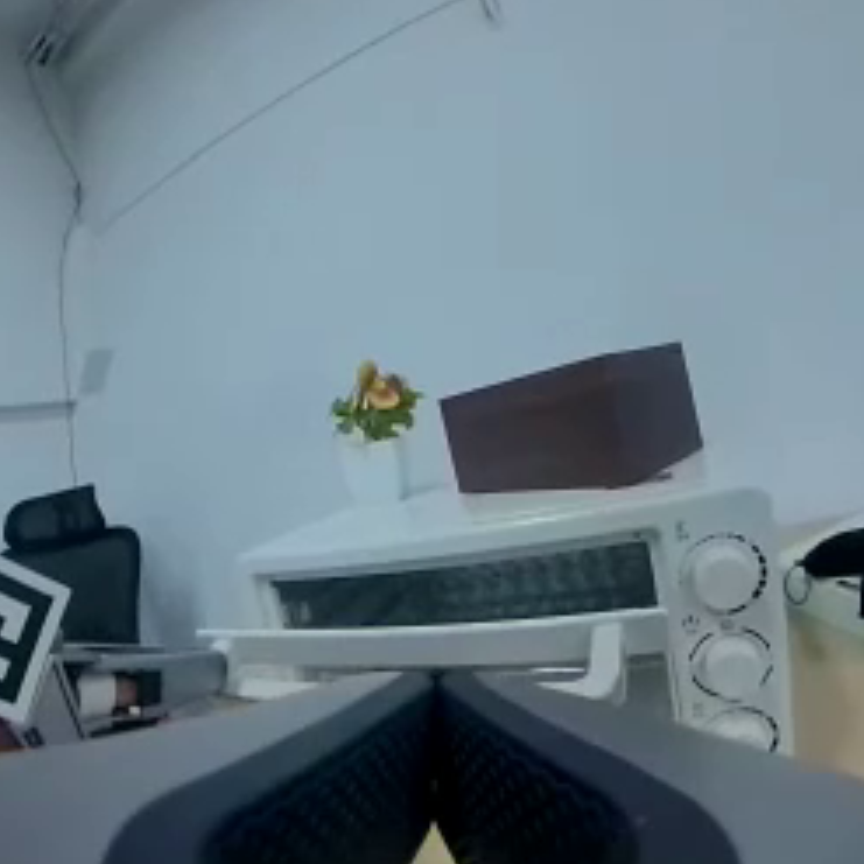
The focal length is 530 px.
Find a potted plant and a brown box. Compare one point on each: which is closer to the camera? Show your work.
Potted plant: at (379, 411), depth ≈ 56.2 cm
Brown box: at (603, 421), depth ≈ 37.6 cm
Depths: 37.6 < 56.2
Closer to the camera: brown box
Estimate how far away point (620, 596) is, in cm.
33.8
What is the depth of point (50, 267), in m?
1.68
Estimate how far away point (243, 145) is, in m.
1.43
